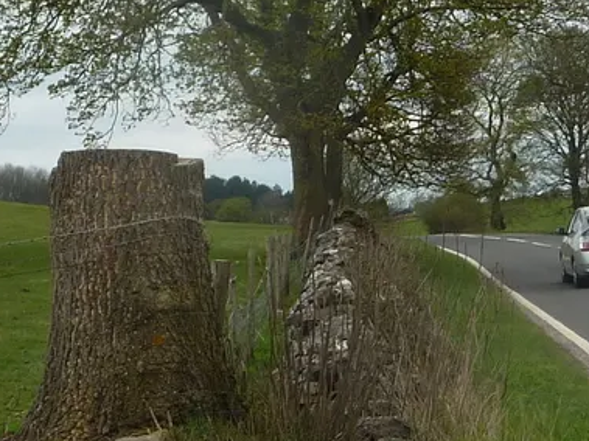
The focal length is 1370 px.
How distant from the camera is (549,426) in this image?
351 inches

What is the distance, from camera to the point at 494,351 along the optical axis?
47.2 feet

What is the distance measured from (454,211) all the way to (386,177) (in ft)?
41.2

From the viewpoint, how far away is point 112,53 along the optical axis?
30.7 meters

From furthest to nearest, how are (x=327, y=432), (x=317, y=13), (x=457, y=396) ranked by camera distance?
1. (x=317, y=13)
2. (x=457, y=396)
3. (x=327, y=432)

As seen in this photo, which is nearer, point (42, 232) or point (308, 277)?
point (308, 277)

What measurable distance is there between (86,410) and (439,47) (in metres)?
23.5

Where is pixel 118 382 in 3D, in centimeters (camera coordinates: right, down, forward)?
(-84, 78, 685)

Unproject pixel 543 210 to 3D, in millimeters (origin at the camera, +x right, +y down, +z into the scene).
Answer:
(13081, -501, 71735)

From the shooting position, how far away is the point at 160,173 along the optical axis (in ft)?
23.1

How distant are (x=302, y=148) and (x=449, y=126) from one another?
3.50 m

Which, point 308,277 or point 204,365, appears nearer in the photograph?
point 204,365

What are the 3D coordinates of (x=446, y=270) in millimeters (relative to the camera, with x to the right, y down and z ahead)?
(1398, 466, 12614)

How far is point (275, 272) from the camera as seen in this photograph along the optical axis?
48.0 feet

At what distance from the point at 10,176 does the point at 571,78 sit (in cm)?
2106

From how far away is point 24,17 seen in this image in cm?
3158

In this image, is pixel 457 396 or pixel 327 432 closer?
pixel 327 432

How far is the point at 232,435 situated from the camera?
251 inches

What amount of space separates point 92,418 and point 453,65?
23208 millimetres

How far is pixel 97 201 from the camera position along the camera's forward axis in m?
6.95

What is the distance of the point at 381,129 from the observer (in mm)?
30232

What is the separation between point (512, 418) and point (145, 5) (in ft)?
75.4

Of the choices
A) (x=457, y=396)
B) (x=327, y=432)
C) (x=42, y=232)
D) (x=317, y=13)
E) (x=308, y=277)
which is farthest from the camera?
(x=42, y=232)
